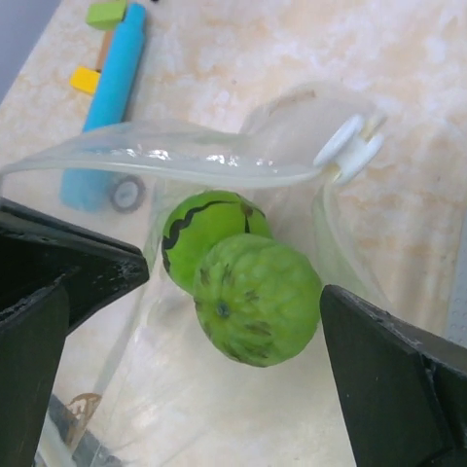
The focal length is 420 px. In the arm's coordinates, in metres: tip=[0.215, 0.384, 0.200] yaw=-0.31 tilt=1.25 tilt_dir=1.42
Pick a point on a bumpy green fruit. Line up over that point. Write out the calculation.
Bumpy green fruit: at (261, 301)
Where the gripper would land: (265, 325)
Gap right in the picture ≈ -0.001 m
Gap up in the picture ≈ 0.012 m
Picture right, in the arm's axes = (cos(yaw), sin(yaw)) = (cos(-0.31), sin(-0.31)) = (0.952, -0.305)
Picture up, in the arm's axes = (-sin(yaw), cos(yaw)) = (0.305, 0.952)
Move = gap right * picture right + gap up * picture up = -0.001 * (0.952, -0.305) + 0.012 * (0.305, 0.952) = (0.003, 0.012) m
Goal = tip + move = (0.215, 0.384) + (0.003, 0.012) = (0.218, 0.396) m
Distance to move = sqrt(0.003^2 + 0.012^2) = 0.012 m
Lined up to begin with (within 0.02 m)? 0.012 < 0.02, so yes
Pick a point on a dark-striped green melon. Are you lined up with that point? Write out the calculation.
Dark-striped green melon: at (205, 227)
Where the gripper would land: (265, 325)
Gap right in the picture ≈ -0.042 m
Gap up in the picture ≈ 0.068 m
Picture right, in the arm's axes = (cos(yaw), sin(yaw)) = (cos(-0.31), sin(-0.31)) = (0.952, -0.305)
Picture up, in the arm's axes = (-sin(yaw), cos(yaw)) = (0.305, 0.952)
Move = gap right * picture right + gap up * picture up = -0.042 * (0.952, -0.305) + 0.068 * (0.305, 0.952) = (-0.019, 0.078) m
Goal = tip + move = (0.215, 0.384) + (-0.019, 0.078) = (0.196, 0.462) m
Distance to move = sqrt((-0.019)^2 + 0.078^2) = 0.080 m
Lined up (within 0.02 m)? 0.080 >= 0.02, so no
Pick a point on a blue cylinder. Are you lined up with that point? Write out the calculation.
Blue cylinder: at (108, 88)
Where the gripper would land: (265, 325)
Gap right in the picture ≈ -0.168 m
Gap up in the picture ≈ 0.251 m
Picture right, in the arm's axes = (cos(yaw), sin(yaw)) = (cos(-0.31), sin(-0.31)) = (0.952, -0.305)
Picture up, in the arm's axes = (-sin(yaw), cos(yaw)) = (0.305, 0.952)
Move = gap right * picture right + gap up * picture up = -0.168 * (0.952, -0.305) + 0.251 * (0.305, 0.952) = (-0.083, 0.290) m
Goal = tip + move = (0.215, 0.384) + (-0.083, 0.290) = (0.132, 0.674) m
Distance to move = sqrt((-0.083)^2 + 0.290^2) = 0.302 m
Lined up (within 0.02 m)? 0.302 >= 0.02, so no
